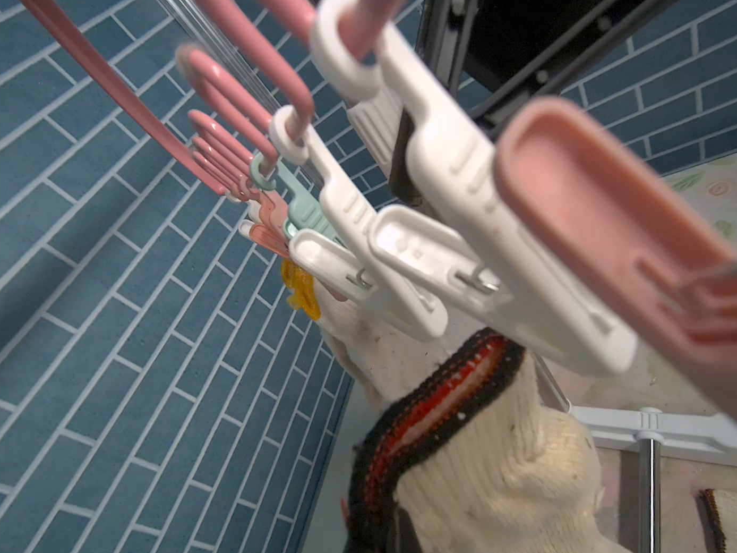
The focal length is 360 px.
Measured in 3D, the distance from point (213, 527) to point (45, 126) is 52.0 cm.
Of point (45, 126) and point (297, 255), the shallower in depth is point (297, 255).
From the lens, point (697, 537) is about 28.8 cm away.
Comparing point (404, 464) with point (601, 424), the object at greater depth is point (601, 424).
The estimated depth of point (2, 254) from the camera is 39.6 cm.
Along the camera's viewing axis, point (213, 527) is 46.6 cm out.
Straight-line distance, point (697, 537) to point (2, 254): 73.0 cm.
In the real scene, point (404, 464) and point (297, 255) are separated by 7.5 cm, point to point.
